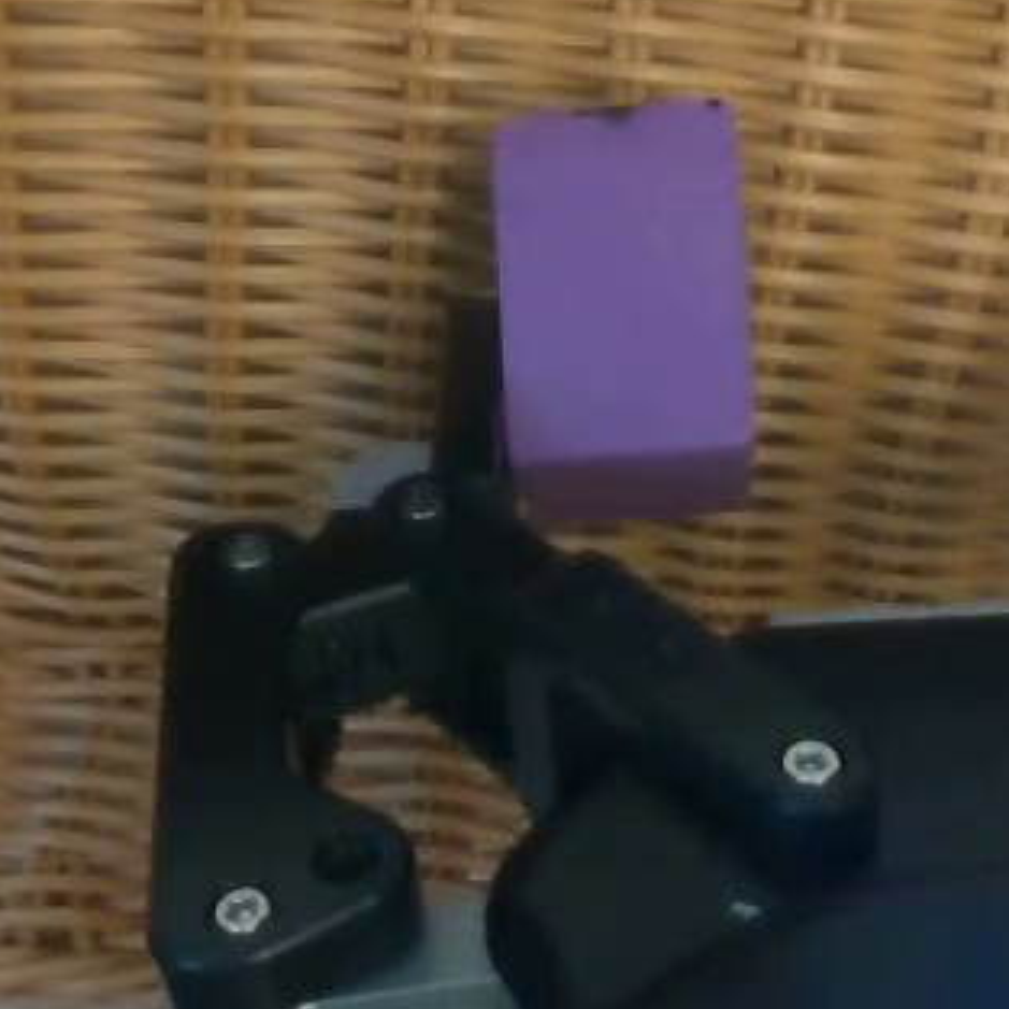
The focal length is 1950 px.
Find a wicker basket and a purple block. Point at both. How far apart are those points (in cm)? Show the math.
Wicker basket: pixel (8, 159), depth ≈ 25.8 cm
Purple block: pixel (617, 201), depth ≈ 21.4 cm
Gap across the image ≈ 8.0 cm
Depth gap = 25.8 - 21.4 = 4.4 cm
Total distance = √(gap across the image² + depth gap²) = √(8.0² + 4.4²) = 9.1 cm
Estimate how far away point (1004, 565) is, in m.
0.30
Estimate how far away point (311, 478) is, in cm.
28.5
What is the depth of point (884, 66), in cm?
25.8
